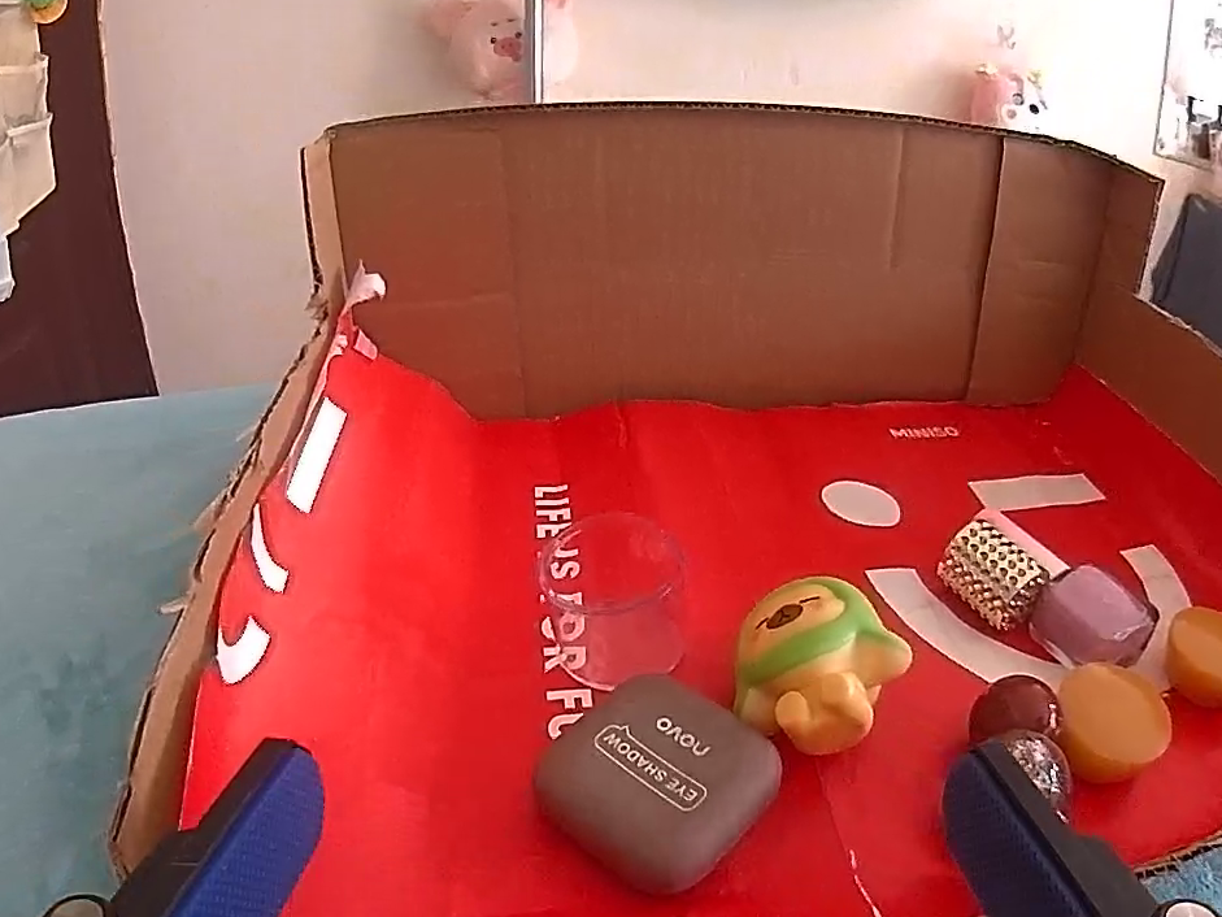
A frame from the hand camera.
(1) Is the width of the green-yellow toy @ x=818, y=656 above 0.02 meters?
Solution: Yes
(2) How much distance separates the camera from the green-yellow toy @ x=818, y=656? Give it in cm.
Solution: Depth: 18.5 centimeters.
